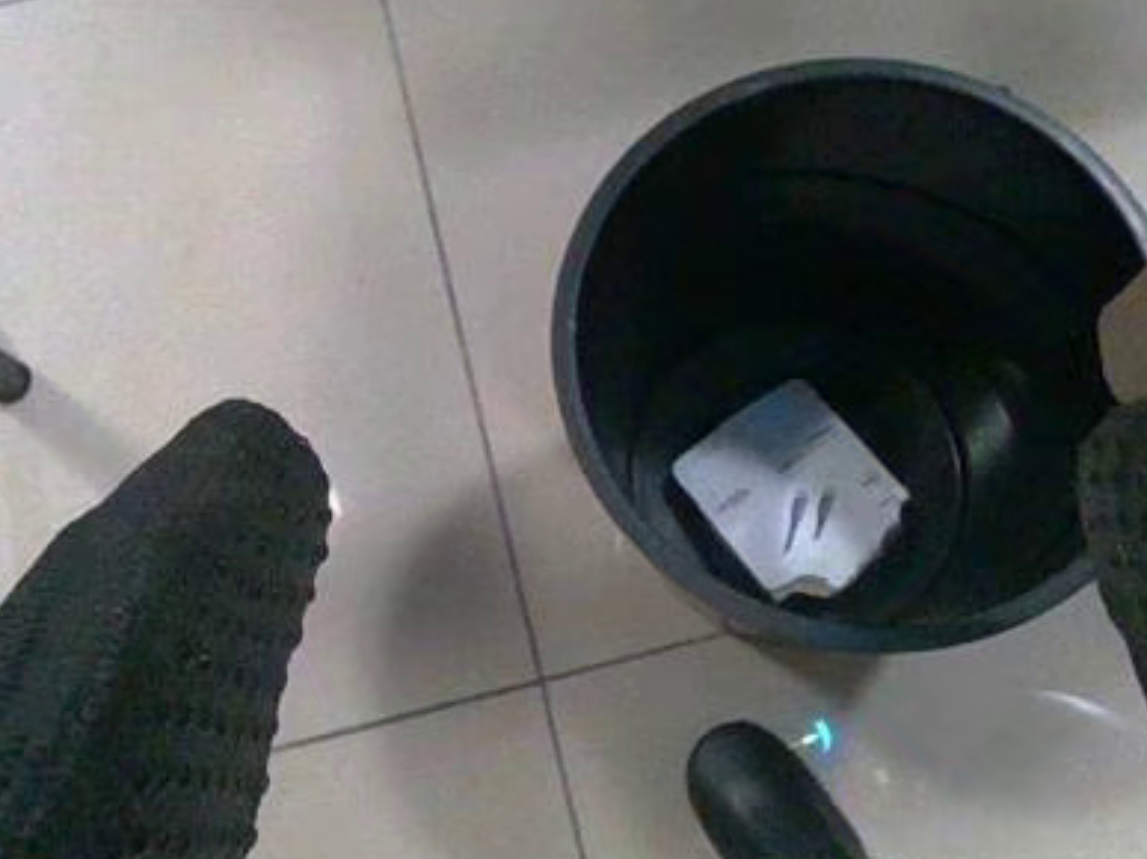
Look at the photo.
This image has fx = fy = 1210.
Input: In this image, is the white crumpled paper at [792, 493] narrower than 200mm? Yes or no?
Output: Yes.
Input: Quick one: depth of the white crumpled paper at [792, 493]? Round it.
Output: Estimated at 27in.
